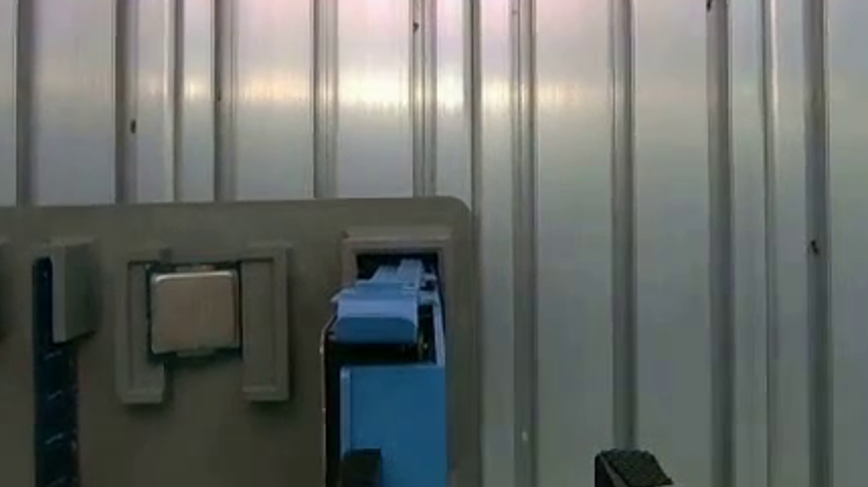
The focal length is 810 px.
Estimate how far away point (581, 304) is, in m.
0.324
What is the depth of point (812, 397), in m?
0.327
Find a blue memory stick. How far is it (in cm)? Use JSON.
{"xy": [53, 388], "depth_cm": 29.4}
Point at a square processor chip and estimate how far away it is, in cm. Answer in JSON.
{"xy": [197, 310], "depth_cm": 30.3}
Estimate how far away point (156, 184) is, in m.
0.321
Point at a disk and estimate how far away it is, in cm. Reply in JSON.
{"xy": [395, 378], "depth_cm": 16.2}
